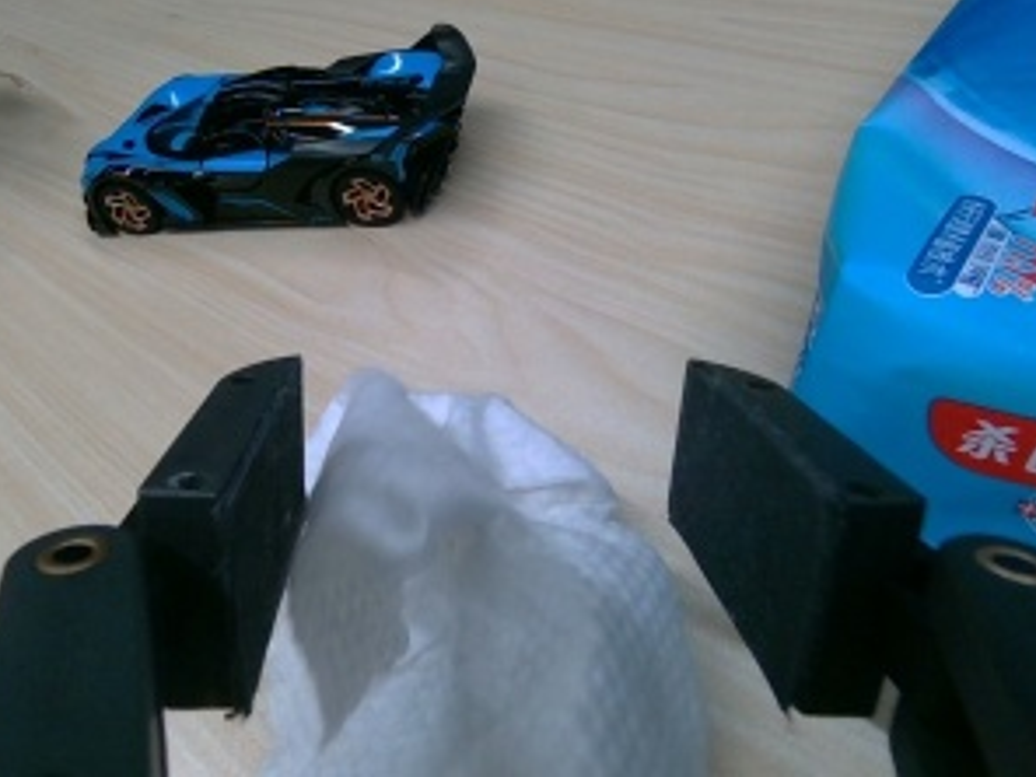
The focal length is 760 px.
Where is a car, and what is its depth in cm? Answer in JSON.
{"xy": [288, 145], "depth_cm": 24.3}
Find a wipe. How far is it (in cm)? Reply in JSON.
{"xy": [435, 680], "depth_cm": 9.3}
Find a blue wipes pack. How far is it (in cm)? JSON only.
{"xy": [981, 365], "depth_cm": 10.7}
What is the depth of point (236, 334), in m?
0.228
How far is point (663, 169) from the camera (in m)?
0.238
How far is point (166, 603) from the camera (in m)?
0.069
